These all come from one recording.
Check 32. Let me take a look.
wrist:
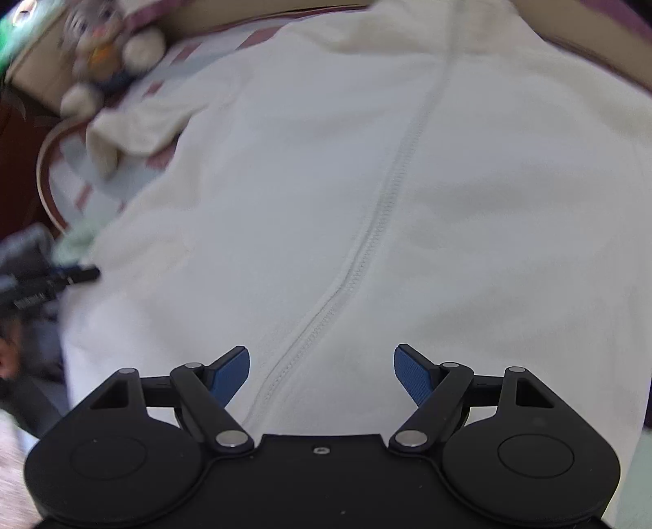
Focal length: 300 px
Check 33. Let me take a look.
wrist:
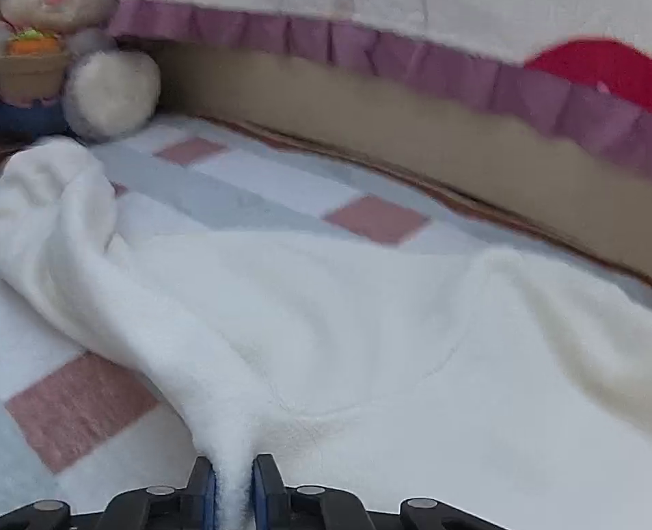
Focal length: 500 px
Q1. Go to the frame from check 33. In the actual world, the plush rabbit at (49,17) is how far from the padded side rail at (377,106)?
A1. 40.5 centimeters

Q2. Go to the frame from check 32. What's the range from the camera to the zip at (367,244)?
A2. 20.9 centimeters

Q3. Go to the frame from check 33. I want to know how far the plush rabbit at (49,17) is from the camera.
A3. 50.6 centimeters

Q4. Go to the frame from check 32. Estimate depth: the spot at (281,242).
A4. 23.3 centimeters

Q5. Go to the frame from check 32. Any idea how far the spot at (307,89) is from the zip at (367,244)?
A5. 19.6 centimeters

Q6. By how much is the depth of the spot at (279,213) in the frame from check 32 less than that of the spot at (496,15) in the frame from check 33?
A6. 10.4 centimeters

